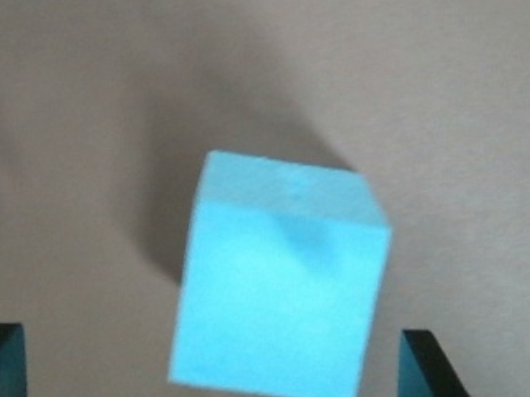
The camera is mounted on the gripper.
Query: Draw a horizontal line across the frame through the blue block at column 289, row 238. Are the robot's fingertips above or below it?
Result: below
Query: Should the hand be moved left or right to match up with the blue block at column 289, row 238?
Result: right
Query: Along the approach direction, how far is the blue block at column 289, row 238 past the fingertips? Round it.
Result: roughly 0.03 m
